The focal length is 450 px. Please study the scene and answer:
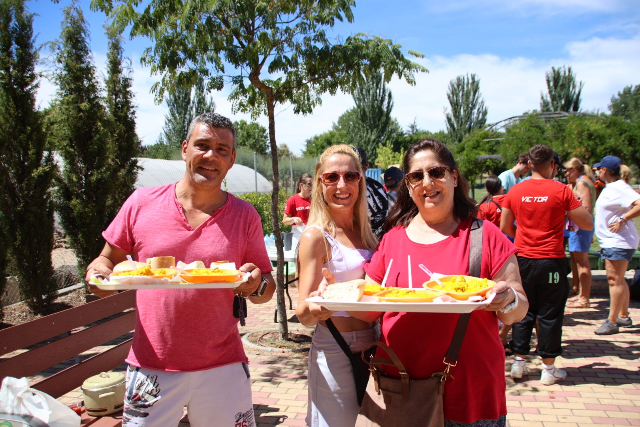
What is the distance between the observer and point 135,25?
17.4 feet

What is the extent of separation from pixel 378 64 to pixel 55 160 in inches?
256

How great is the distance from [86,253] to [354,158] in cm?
763

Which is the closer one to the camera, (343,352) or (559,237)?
(343,352)

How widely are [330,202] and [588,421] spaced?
339 centimetres

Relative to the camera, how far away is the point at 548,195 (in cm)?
495

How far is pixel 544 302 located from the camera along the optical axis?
4691 millimetres

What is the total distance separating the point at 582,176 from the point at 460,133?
46076 mm

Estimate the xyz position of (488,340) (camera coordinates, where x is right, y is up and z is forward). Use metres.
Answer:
(0.74, -0.56, 1.96)

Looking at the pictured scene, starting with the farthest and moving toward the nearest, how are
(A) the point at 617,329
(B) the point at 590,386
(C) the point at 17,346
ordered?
(A) the point at 617,329 → (B) the point at 590,386 → (C) the point at 17,346

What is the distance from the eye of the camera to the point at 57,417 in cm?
236

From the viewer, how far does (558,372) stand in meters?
4.86

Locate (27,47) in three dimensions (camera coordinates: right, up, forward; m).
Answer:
(-4.84, 2.75, 7.36)

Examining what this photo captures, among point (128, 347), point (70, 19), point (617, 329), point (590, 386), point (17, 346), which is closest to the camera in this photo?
point (17, 346)

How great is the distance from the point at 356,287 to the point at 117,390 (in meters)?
2.26

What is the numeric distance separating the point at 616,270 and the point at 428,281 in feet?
18.0

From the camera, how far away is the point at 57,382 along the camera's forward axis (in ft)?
10.4

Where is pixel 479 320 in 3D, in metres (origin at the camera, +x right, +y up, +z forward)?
(0.70, -0.47, 1.97)

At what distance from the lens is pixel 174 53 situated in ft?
17.9

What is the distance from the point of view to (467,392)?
1926 millimetres

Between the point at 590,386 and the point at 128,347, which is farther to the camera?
the point at 590,386

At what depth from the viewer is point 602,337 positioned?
6.27 m

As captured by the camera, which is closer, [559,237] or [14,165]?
[559,237]
